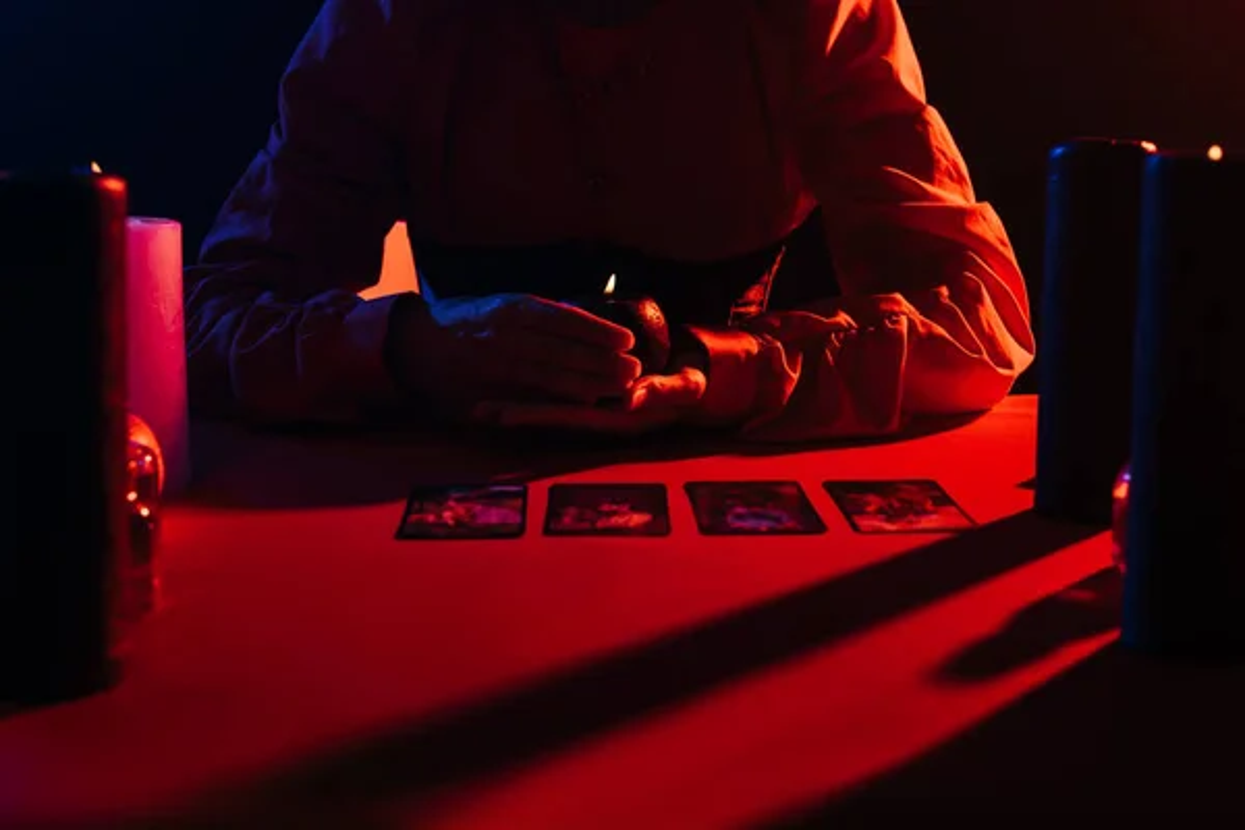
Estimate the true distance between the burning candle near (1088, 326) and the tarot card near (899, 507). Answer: 150 millimetres
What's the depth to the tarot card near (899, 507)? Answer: 1188 millimetres
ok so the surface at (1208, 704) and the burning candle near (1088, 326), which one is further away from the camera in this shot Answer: The burning candle near (1088, 326)
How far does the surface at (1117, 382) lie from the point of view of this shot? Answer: 1117 millimetres
